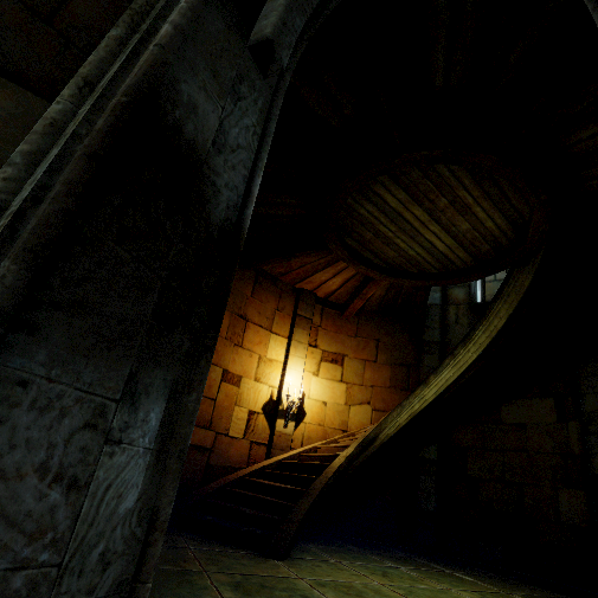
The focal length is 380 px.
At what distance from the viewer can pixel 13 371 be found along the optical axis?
2.72 ft

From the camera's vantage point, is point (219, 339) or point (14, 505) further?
point (219, 339)

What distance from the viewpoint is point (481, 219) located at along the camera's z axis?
625cm

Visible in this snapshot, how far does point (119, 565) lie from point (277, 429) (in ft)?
25.9

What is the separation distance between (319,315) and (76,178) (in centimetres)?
938

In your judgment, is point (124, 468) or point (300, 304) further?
point (300, 304)

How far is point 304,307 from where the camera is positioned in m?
9.96

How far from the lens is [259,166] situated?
67.3 inches

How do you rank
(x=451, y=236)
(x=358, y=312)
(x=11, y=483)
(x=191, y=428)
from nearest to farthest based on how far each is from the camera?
1. (x=11, y=483)
2. (x=191, y=428)
3. (x=451, y=236)
4. (x=358, y=312)

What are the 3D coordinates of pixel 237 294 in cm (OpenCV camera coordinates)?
(-139, -9, 878)

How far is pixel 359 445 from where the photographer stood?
21.4 ft

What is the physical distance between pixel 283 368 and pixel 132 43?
8.27 metres

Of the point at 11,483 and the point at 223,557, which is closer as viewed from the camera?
the point at 11,483

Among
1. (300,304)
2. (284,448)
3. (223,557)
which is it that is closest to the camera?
(223,557)

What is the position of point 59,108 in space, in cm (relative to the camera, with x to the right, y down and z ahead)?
(-68, -54, 114)

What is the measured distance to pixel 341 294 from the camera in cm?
1008

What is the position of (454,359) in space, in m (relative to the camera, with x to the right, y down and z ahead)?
(2.95, 1.16, 7.02)

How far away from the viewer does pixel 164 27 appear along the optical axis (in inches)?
51.1

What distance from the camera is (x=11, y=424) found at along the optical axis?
0.82 metres

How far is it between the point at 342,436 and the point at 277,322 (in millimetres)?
3162

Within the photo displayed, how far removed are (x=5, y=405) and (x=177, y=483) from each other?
555 millimetres

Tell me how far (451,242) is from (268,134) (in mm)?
5919

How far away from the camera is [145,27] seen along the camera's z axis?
4.45 feet
